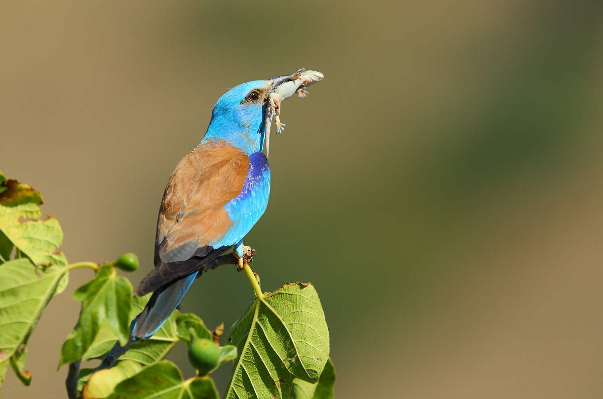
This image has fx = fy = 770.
<question>Find the distance between the european roller at pixel (216, 194) and the camera. (Unit: millimeters)</question>
<answer>815 mm</answer>
<question>Compute the norm of the vector from the european roller at pixel (216, 194) to the thin green stem at pixel (253, 281). (Unit: millimeters)</question>
<answer>152 mm</answer>
<question>Compared with the thin green stem at pixel (253, 281), is the spot at (94, 288) farther from the camera?</question>
<answer>no</answer>
<question>the spot at (26, 285) further from lens than the spot at (237, 176)</question>
<answer>no</answer>
